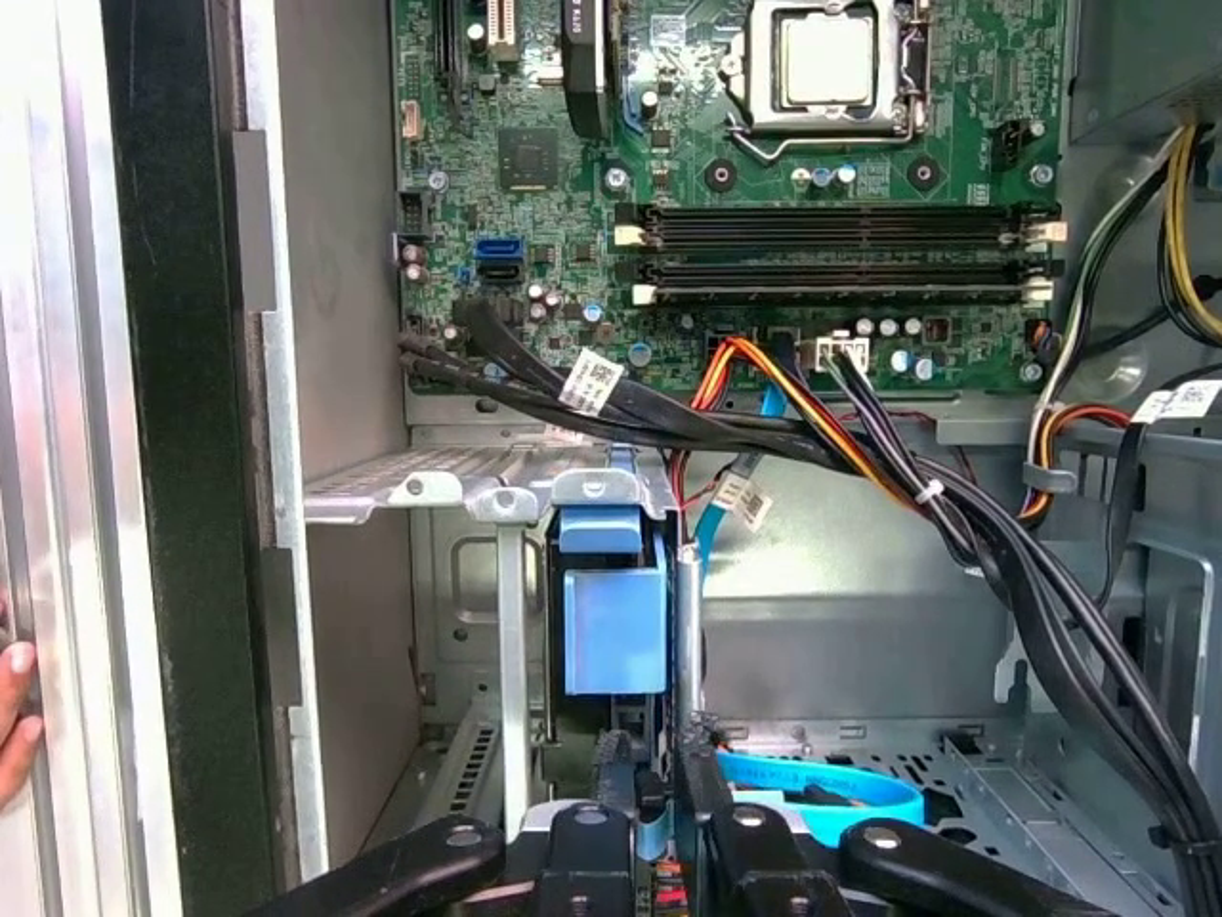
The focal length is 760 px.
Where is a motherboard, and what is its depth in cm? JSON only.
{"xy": [663, 176], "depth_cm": 27.7}
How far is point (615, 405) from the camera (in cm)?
22.6
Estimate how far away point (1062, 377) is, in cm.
27.6
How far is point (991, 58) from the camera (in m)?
0.273
